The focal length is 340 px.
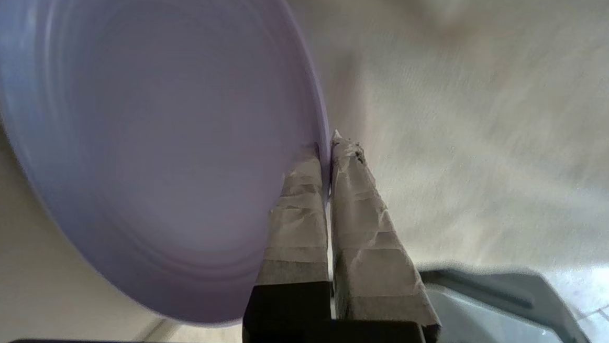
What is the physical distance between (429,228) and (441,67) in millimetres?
77

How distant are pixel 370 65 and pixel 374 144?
3.4 centimetres

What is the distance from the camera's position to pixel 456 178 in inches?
5.73

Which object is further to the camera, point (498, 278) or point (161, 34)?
point (498, 278)

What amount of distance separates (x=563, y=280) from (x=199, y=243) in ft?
2.199

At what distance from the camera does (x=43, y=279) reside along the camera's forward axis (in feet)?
0.757

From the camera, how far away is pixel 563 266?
0.508 ft

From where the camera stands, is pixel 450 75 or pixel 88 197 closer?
pixel 450 75

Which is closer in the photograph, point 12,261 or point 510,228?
point 510,228

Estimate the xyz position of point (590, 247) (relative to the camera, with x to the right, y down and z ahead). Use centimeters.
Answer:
(12.0, 3.2, 14.3)

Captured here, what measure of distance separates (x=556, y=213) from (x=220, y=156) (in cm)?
15.8

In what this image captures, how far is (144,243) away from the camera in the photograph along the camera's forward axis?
0.698ft

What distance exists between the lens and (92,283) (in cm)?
25.6

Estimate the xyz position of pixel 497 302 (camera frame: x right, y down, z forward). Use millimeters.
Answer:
(235, 160, 415)

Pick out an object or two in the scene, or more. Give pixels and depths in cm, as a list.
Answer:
- plate (144, 152): 20.5 cm

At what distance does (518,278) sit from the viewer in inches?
18.53

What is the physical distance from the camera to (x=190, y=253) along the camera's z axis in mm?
209

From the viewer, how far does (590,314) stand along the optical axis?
0.603m
